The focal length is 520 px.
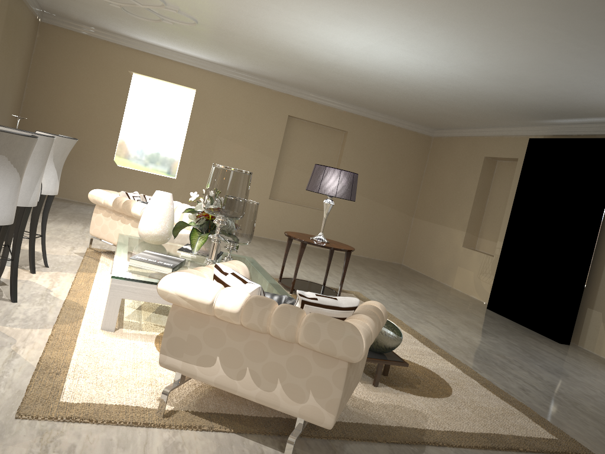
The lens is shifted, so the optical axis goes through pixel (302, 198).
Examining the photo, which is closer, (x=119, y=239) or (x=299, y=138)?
(x=119, y=239)

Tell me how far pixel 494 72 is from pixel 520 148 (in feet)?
8.00

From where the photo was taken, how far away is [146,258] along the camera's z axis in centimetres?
311

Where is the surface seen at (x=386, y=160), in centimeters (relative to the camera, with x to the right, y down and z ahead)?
(140, -64, 869)

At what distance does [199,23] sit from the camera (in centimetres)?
553

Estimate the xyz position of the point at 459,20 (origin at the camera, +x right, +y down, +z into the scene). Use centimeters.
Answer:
(111, -126, 370)

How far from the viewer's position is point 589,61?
3.88 metres

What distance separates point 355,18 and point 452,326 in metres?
2.93

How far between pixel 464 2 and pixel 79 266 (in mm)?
3297

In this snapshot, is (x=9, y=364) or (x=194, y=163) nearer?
(x=9, y=364)

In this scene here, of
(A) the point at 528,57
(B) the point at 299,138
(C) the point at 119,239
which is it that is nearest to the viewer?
(A) the point at 528,57

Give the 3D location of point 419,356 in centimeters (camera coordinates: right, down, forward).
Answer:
(81, 109, 363)

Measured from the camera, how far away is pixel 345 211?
8.56 m

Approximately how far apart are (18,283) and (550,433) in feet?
10.4

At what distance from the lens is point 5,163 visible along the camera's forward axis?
2196 millimetres

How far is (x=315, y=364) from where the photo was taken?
192cm

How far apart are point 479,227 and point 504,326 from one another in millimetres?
2289

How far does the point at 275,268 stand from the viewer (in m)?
5.80

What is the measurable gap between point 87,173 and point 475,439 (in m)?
6.33

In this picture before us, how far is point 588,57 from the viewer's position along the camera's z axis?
380 cm

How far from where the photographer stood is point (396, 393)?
2.83 meters

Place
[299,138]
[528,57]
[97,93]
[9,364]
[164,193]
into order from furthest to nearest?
[299,138] > [97,93] > [528,57] > [164,193] > [9,364]

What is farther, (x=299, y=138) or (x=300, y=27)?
(x=299, y=138)
